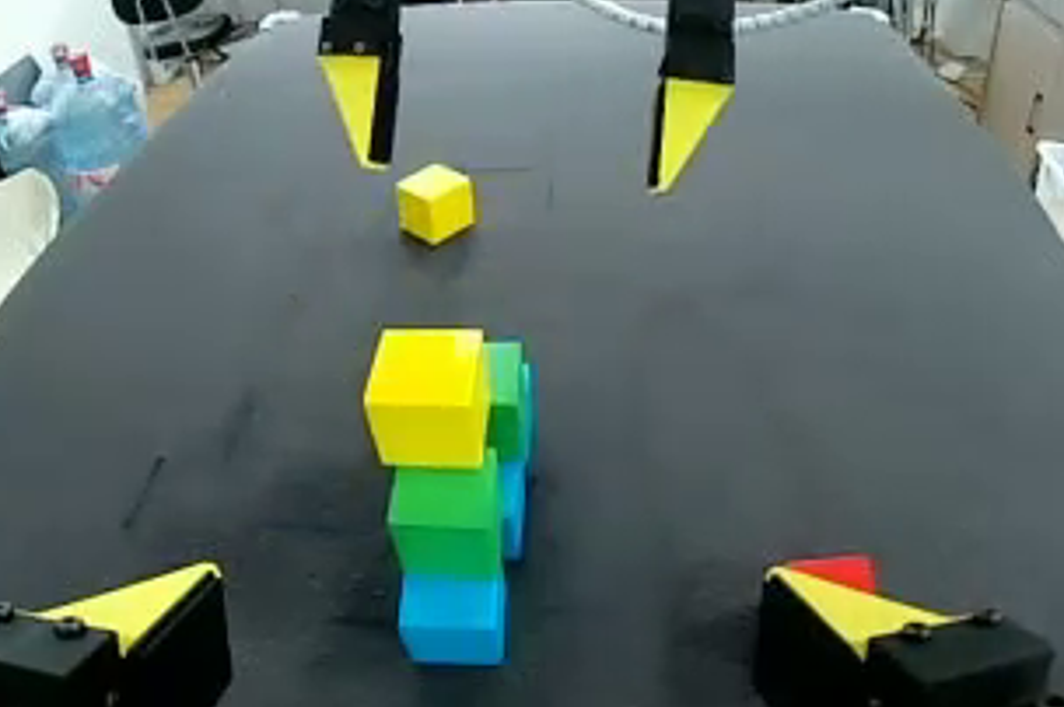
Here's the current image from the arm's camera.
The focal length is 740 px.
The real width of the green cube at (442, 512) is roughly 3 centimeters.
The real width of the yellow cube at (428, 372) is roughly 3 centimeters.
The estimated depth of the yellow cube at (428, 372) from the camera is 21 centimeters.
